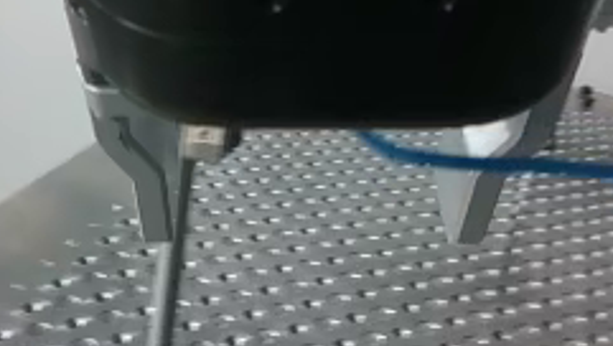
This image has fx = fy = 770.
What's the depth of the post seen at (161,298) in this frame? Report lengths in centimeters. -> 23.9 centimeters
Range to point (44,245)? Report lengths in centimeters. -> 34.6 centimeters
Next: depth of point (487,248) minus depth of point (189,286). Report lengths in centimeters. -> 7.4 centimeters
Point (385,334) or point (39,100), farther from camera? -> Point (39,100)
What distance is point (59,296) from the camera at? Report lengths in centimeters. -> 31.4 centimeters
The post seen at (161,298) from point (59,296), distance? Report lengths in centimeters. -> 9.5 centimeters
What's the depth of point (113,309) in this frame? Report lengths in centimeters. -> 31.2 centimeters
